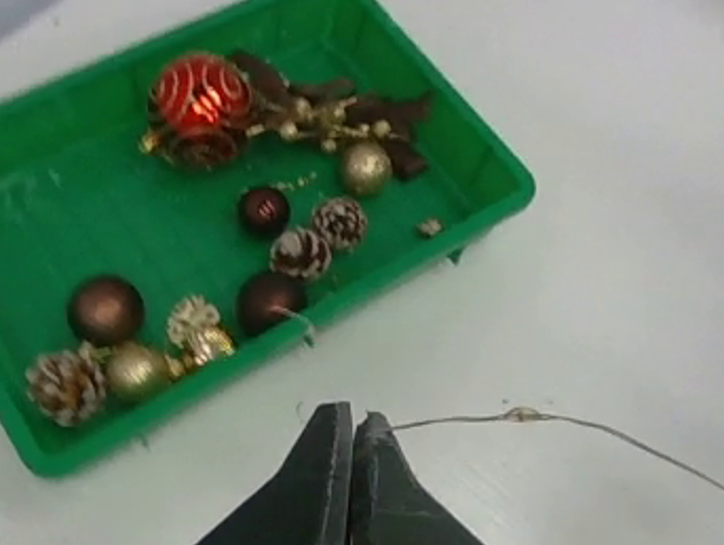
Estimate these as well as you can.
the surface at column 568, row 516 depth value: 20.8 in
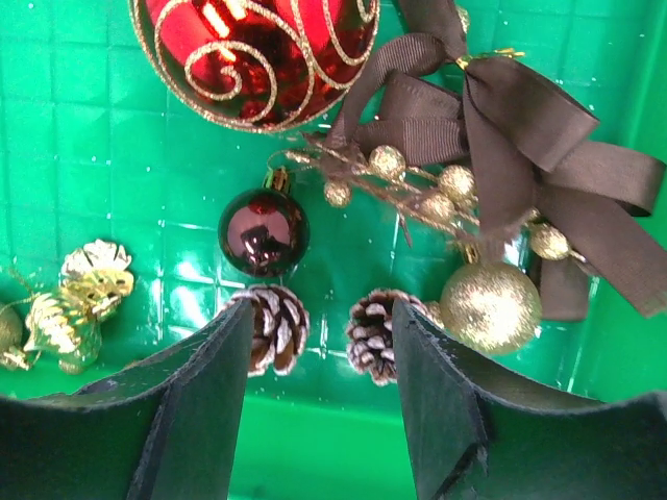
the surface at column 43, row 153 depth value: 7.6 in
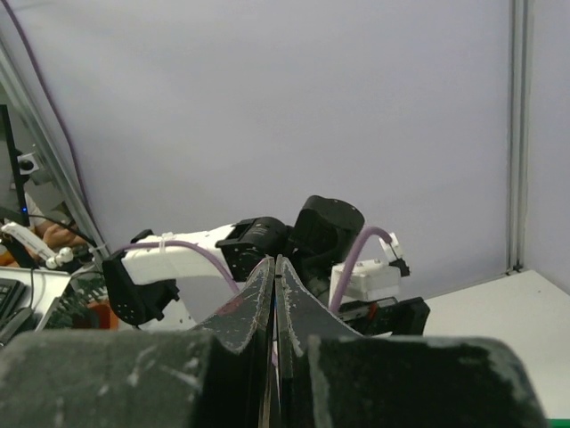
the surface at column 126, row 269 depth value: 19.7 in
